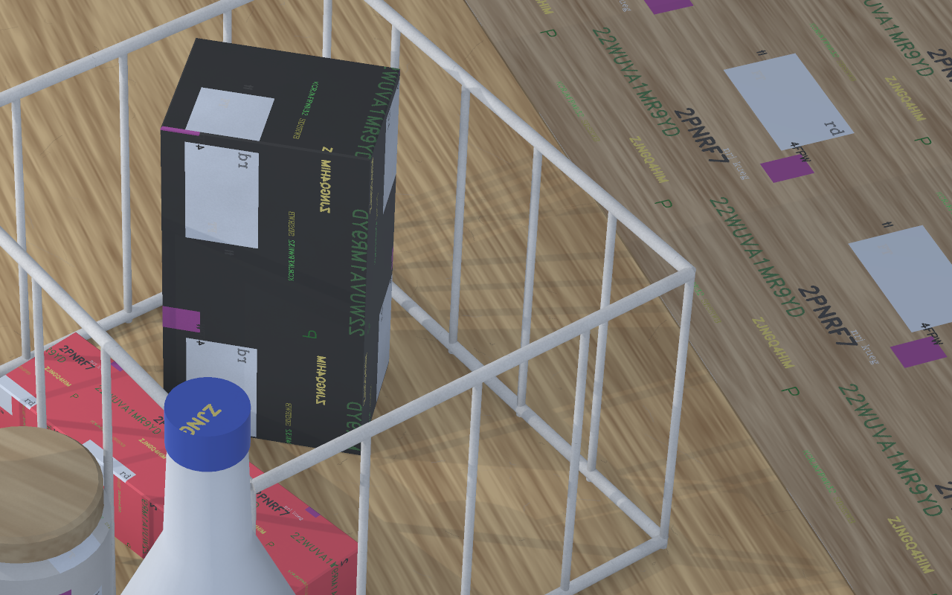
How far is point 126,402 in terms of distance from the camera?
1.808m

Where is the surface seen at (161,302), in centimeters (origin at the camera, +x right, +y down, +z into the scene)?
(-14.6, 0.2, 191.0)

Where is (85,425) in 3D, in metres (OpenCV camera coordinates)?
(-0.170, 0.056, 1.796)

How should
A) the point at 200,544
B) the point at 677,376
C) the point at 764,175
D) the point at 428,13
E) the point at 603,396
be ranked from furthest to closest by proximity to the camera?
the point at 764,175 → the point at 428,13 → the point at 603,396 → the point at 677,376 → the point at 200,544

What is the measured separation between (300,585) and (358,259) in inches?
5.68

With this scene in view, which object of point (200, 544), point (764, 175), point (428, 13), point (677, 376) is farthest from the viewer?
point (764, 175)

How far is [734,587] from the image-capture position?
5.890 feet

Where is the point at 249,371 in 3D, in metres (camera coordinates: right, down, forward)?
(-0.100, 0.033, 1.825)

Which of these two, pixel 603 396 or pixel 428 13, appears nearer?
pixel 603 396

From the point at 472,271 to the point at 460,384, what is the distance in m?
0.300

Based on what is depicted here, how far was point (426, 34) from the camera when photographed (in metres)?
2.075

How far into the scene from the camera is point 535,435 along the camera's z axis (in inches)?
73.28

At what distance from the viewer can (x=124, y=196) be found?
185.5cm

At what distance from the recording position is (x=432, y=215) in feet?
6.469

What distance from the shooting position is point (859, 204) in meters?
3.051

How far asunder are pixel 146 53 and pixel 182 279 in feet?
0.935

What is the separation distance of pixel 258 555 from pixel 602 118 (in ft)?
5.458

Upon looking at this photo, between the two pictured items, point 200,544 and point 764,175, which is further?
point 764,175

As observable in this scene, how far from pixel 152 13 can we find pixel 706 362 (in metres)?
0.918

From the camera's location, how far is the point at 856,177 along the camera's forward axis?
10.087 ft

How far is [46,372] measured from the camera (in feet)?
5.971

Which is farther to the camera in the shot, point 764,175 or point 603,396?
point 764,175

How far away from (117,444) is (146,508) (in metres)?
0.036
